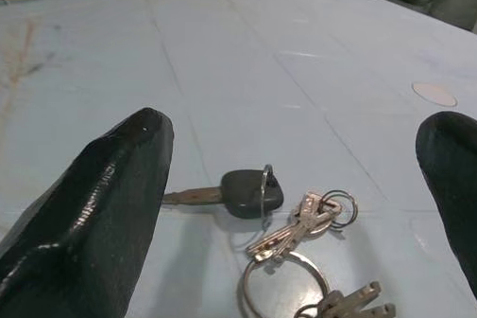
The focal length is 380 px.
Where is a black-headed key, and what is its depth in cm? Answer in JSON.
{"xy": [238, 191], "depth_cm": 21.0}
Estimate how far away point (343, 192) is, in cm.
24.3
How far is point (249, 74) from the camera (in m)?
0.357
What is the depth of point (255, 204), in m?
0.205
